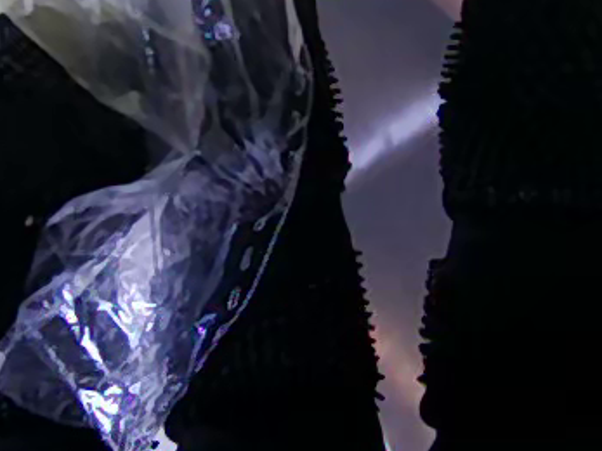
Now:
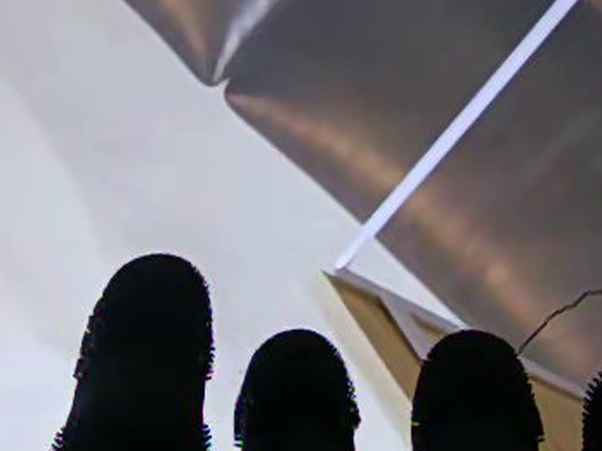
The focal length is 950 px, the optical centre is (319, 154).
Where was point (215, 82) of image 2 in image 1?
hidden
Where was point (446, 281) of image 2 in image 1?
out of view
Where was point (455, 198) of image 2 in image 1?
hidden
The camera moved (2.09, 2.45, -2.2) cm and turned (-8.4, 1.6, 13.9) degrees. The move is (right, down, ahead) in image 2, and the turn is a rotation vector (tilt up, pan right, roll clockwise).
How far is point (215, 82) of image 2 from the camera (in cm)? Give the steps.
Match in image 1: hidden, so can't triangulate
Depth ≈ 61.3 cm
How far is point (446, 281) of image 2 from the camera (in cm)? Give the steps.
Match in image 1: out of view, so can't triangulate
Depth ≈ 53.0 cm
